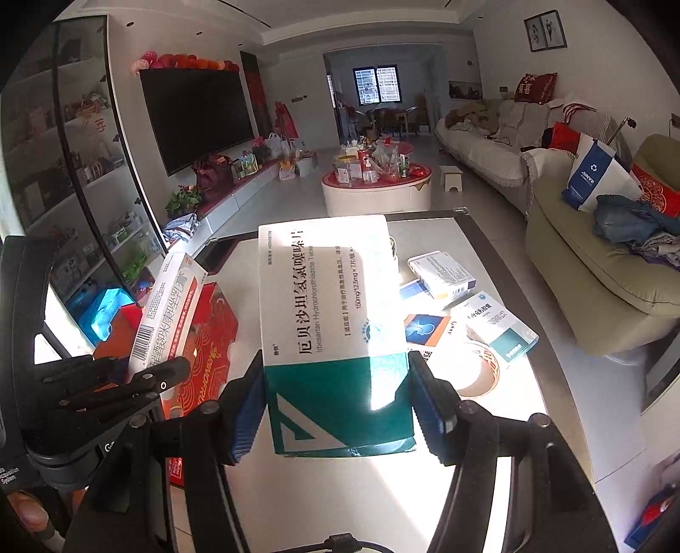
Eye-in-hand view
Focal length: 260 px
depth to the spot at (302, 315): 10.7 centimetres
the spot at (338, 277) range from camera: 11.1 centimetres
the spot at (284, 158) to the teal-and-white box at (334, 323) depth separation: 339.9 centimetres
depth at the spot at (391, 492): 20.0 centimetres
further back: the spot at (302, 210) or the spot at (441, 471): the spot at (302, 210)
